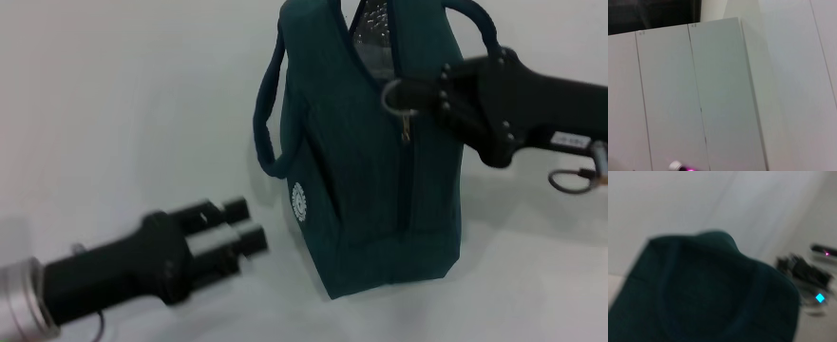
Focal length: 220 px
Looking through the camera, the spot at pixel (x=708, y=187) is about 646 mm away.
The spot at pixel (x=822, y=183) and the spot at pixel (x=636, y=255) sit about 1478 mm from each other.
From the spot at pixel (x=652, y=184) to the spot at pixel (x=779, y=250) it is 1264 mm.
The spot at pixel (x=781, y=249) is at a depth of 1640 mm.
